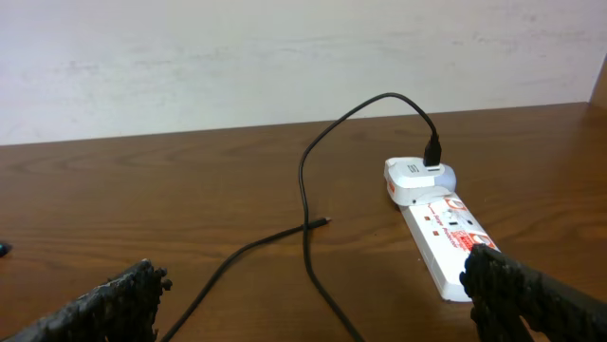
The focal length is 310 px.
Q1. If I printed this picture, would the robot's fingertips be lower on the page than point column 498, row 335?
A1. no

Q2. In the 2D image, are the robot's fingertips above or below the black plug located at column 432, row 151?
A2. below

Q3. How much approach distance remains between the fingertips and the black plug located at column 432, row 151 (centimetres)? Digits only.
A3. 24

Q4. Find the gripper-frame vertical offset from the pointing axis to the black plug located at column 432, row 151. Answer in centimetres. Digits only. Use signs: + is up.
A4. -5

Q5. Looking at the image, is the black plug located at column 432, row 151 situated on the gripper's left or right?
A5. right

